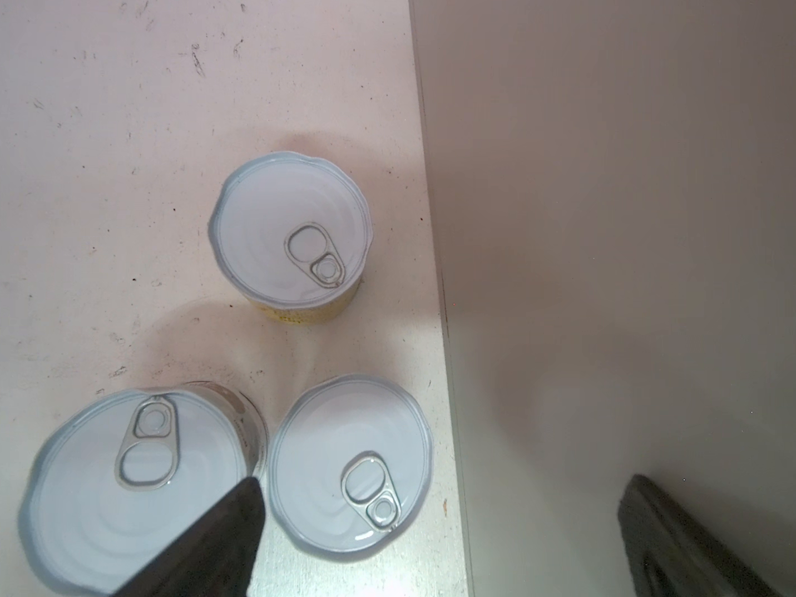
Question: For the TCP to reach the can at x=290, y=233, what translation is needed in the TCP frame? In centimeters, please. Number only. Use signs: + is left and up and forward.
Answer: [7.0, 2.9, 11.1]

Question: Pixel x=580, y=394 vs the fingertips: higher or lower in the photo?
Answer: higher

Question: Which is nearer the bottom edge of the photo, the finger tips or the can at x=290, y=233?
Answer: the finger tips

